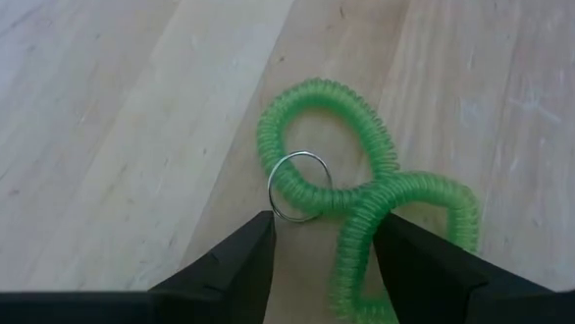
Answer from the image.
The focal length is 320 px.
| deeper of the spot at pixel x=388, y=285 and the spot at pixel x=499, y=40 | the spot at pixel x=499, y=40 |
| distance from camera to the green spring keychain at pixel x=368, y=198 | 96 millimeters |
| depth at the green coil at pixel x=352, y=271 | 93 millimeters |
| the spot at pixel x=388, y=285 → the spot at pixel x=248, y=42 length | 94 millimeters |
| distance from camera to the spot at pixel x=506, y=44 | 115 millimeters |
